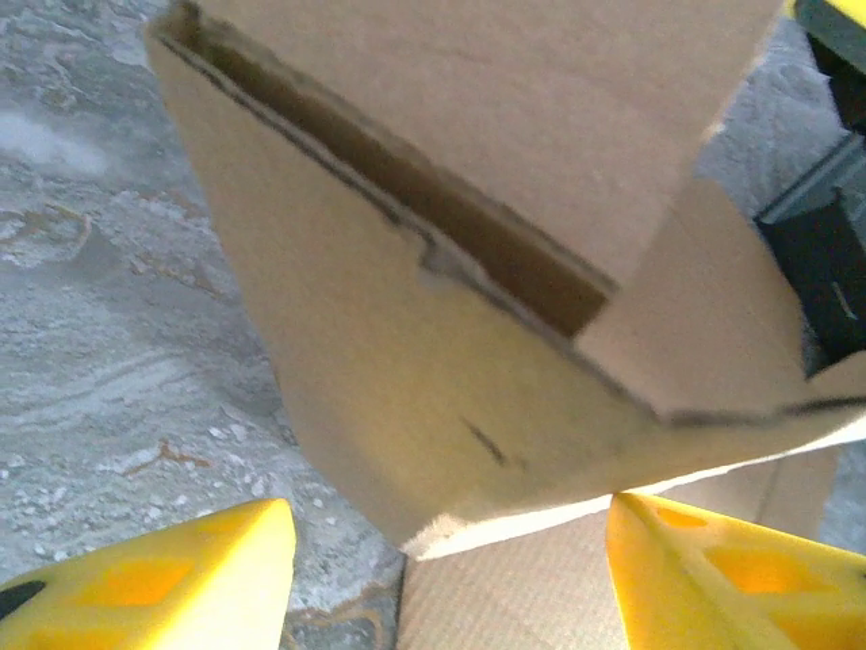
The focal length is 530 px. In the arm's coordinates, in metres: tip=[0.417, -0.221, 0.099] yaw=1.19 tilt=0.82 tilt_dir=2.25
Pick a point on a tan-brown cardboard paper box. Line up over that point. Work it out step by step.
Tan-brown cardboard paper box: pixel (620, 358)
Spot straight below the gripper: (329, 497)
Offset right in the picture ≈ 0.122 m
Offset up in the picture ≈ 0.052 m
Picture right, in the arm's axes = (cos(yaw), sin(yaw)) = (cos(1.19), sin(1.19)) = (0.372, 0.928)
Picture up, in the arm's axes = (-sin(yaw), cos(yaw)) = (-0.928, 0.372)
Move = offset right * picture right + offset up * picture up = 0.122 * (0.372, 0.928) + 0.052 * (-0.928, 0.372) = (-0.003, 0.133) m
Target = tip + move = (0.417, -0.221) + (-0.003, 0.133) = (0.414, -0.088) m
Length of the move = sqrt((-0.003)^2 + 0.133^2) = 0.133 m
Already lined up (within 0.02 m)? 0.133 >= 0.02, so no
